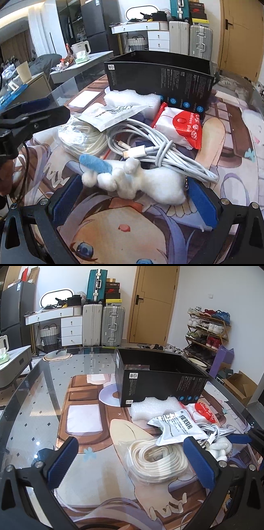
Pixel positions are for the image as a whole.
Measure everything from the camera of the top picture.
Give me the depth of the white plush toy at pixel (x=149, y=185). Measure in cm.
Approximately 10.0 centimetres.
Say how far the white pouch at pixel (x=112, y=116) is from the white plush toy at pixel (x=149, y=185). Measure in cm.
Approximately 8.0 centimetres.
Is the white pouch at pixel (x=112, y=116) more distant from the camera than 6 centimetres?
Yes.
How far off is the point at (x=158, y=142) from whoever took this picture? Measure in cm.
Approximately 11.8 centimetres.
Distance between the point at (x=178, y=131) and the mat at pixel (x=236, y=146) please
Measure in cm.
Approximately 10.0 centimetres.
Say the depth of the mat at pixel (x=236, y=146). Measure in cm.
Approximately 13.2 centimetres.
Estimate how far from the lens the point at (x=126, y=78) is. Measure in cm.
Approximately 19.5 centimetres.
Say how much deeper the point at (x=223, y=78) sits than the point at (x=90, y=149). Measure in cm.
Approximately 106.0 centimetres.
